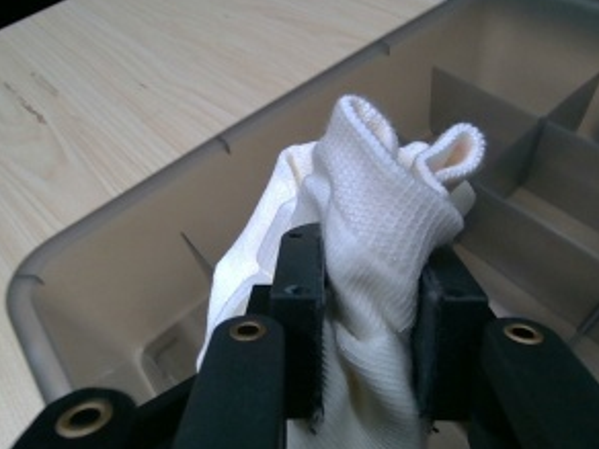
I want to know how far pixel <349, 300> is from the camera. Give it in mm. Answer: about 84 mm
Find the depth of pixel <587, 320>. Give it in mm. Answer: about 197 mm
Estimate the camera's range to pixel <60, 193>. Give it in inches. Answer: about 12.4 in
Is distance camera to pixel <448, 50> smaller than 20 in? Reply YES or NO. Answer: YES
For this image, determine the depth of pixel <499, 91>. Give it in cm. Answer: about 29.5 cm
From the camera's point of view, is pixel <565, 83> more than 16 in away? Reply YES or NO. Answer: NO
